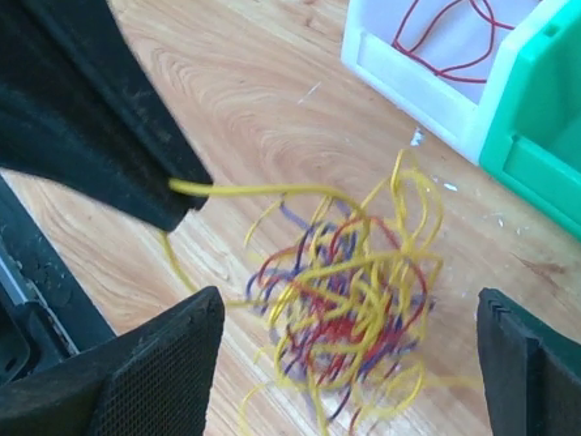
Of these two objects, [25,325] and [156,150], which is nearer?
[156,150]

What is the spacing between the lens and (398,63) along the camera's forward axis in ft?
1.041

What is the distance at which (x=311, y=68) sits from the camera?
409mm

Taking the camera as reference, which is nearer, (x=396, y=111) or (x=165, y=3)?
(x=396, y=111)

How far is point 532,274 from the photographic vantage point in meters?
0.280

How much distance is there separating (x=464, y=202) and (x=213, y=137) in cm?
19.9

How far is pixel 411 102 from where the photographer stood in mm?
316

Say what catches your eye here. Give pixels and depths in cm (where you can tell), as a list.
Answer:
- yellow strand (257, 191)
- empty green bin (556, 167): 24.9 cm

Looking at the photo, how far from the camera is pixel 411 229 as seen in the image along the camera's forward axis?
0.324 meters

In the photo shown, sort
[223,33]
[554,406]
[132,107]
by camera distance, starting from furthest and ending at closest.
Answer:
1. [223,33]
2. [132,107]
3. [554,406]

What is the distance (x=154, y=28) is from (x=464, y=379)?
15.73 inches

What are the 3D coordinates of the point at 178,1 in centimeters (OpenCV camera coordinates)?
(-9.6, -18.9, 51.3)

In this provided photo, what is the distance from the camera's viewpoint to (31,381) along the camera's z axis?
0.090 m

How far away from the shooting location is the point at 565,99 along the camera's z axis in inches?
10.89

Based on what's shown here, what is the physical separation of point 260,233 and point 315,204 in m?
0.041

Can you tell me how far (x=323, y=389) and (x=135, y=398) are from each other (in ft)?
0.725

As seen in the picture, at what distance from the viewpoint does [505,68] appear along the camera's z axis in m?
0.253

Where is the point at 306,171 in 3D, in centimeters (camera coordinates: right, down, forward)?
(1.2, -3.1, 37.6)
